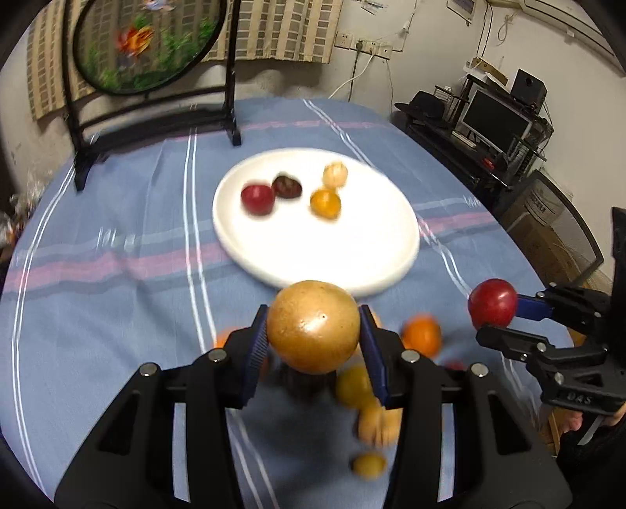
**Question:** Is the sign of range_to(the monitor) minus range_to(the plum) positive or negative?
**Answer:** positive

**Question:** To slip past the plum without contact, should the gripper travel along the left or right part of the frame?
**Answer:** left

**Question:** To push the plum toward the red fruit near <257, 200>, should I put my hand on the left or right side of the plum, as seen from the camera?
**Answer:** right

**Question:** If the monitor were nudged slightly to the right in the image, would the gap between it and the round tan-golden fruit near <313, 325> in the photo shrink?
**Answer:** no

**Question:** Suppose the round tan-golden fruit near <313, 325> and the red fruit near <257, 200> were aligned directly in front of the lens, one behind the other. Which would be hidden, the red fruit near <257, 200> or the round tan-golden fruit near <313, 325>?
**Answer:** the red fruit

